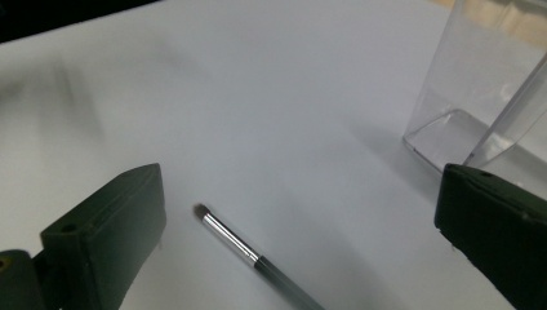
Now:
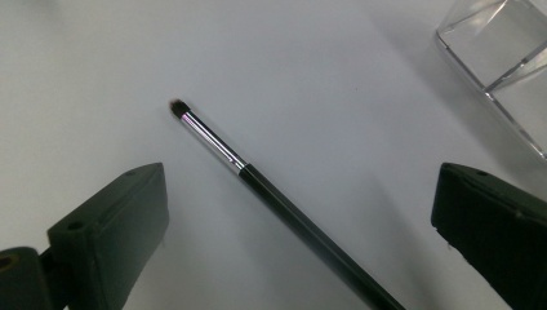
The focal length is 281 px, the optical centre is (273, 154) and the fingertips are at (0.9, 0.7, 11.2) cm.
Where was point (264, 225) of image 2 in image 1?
out of view
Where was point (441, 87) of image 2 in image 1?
[416, 179]
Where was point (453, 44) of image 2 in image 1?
[418, 146]
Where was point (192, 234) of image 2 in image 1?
out of view
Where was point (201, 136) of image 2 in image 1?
[220, 234]
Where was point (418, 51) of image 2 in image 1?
[392, 152]
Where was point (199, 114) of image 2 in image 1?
[218, 215]
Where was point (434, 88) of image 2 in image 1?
[410, 181]
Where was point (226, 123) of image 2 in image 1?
[241, 221]
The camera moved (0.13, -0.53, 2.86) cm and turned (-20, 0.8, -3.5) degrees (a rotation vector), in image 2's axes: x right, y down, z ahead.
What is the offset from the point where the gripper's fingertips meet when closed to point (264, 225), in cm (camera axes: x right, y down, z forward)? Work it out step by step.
Match in image 1: out of view, so can't triangulate
Depth ≈ 12.3 cm
Right of the camera = (x − centre x) × depth / focal length = (264 − 273) × 12.3 / 281 = -0.4 cm
Down from the camera = (y − centre y) × depth / focal length = (225 − 154) × 12.3 / 281 = 3.1 cm
Offset = (right, down, depth) − fingertips = (-0.4, 3.1, 12.3) − (0.9, 0.7, 11.2) = (-1.3, 2.4, 1.1) cm
Between the fingers? no
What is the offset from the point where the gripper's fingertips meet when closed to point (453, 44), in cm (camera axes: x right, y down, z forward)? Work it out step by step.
Match in image 1: (418, 146)
Lens distortion: small
Without the rotation = (418, 146) rotated by (20, -0.8, 3.5) degrees = (426, 53)
Parallax in x = 426 − 453 = -27 px
Pixels from centre = 426 − 273 = 153 px
Depth = (focal length × move right − pixels from centre × move ahead) / parallax = (281 × 0.13 − 153 × 2.86) / (-27) = (36.53 − 437.58) / (-27) = -401.05 / (-27) = 14.9 cm
Right of the camera ≈ 9.7 cm
Down from the camera ≈ -5.9 cm
Offset = (right, down, depth) − fingertips = (9.7, -5.9, 14.9) − (0.9, 0.7, 11.2) = (8.8, -6.6, 3.7) cm
Between the fingers? no
